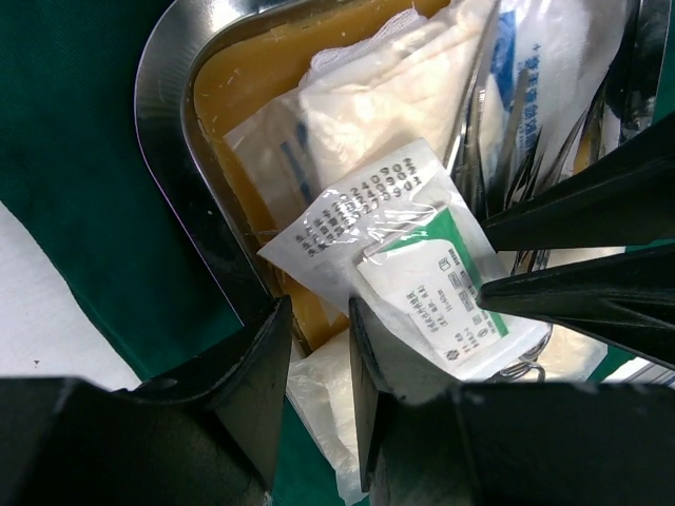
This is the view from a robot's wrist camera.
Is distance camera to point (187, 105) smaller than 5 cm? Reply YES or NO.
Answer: NO
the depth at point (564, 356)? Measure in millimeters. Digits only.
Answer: 226
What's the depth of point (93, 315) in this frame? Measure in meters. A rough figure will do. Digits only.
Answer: 0.13
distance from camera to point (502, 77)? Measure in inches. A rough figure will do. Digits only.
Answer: 5
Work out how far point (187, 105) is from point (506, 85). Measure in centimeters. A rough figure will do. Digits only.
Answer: 10
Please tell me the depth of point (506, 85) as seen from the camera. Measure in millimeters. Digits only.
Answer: 140
